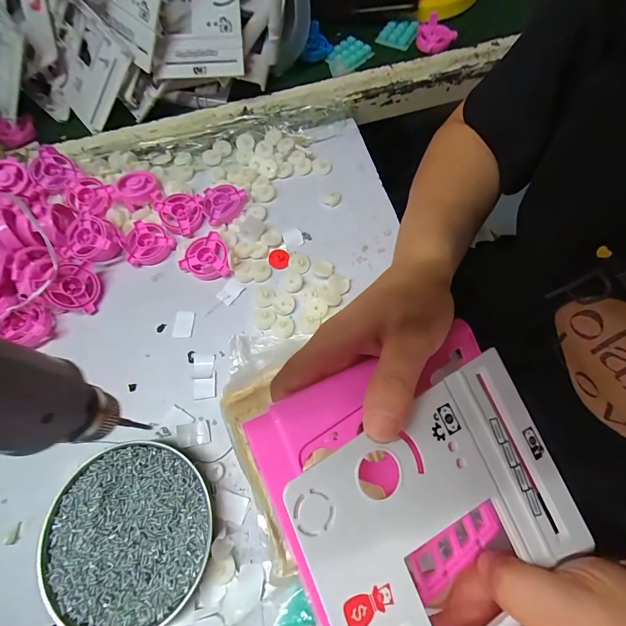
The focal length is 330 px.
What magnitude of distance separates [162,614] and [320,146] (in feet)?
1.616

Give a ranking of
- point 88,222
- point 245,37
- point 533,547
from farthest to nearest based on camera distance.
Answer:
point 245,37, point 88,222, point 533,547

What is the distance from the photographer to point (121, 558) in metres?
0.267

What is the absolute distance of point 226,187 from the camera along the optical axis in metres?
0.388

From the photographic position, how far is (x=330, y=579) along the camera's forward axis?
0.456ft

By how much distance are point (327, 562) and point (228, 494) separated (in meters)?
0.179

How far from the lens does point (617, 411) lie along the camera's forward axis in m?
0.200

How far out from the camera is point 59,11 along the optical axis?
0.394 meters

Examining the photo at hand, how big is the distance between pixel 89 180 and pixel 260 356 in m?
0.297

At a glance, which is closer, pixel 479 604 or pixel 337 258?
pixel 479 604

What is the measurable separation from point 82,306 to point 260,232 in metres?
0.205

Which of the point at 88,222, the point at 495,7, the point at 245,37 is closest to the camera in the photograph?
the point at 88,222

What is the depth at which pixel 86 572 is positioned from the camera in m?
0.260

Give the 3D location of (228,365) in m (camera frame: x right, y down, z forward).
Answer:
(-0.085, 0.053, 0.332)

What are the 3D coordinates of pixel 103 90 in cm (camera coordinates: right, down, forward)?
(-26.5, -28.2, 41.7)

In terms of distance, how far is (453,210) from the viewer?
0.247m

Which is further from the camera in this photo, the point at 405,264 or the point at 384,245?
the point at 384,245

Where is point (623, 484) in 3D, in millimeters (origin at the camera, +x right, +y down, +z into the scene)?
(271, 150, 288)

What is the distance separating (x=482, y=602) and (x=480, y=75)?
578 mm

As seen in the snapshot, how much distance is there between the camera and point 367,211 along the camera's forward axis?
0.390 m

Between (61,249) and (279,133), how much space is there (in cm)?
29.0

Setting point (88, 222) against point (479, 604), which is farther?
point (88, 222)

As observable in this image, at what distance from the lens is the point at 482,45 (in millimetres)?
454
